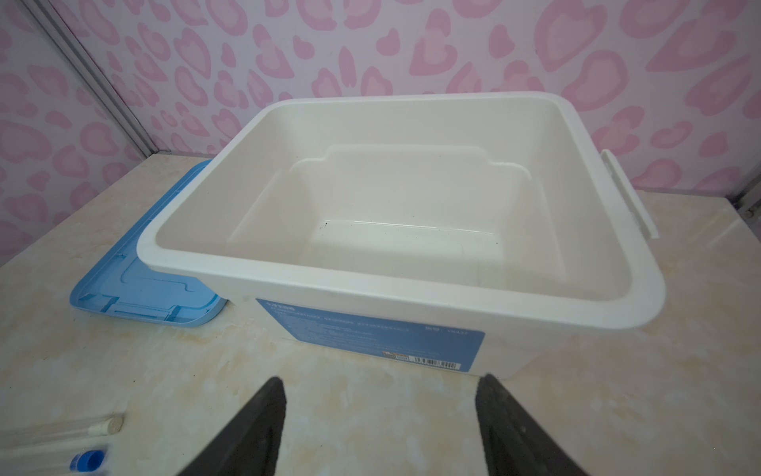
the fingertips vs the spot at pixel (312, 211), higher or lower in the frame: lower
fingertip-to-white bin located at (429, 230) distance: 31cm
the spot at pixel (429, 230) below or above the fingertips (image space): above
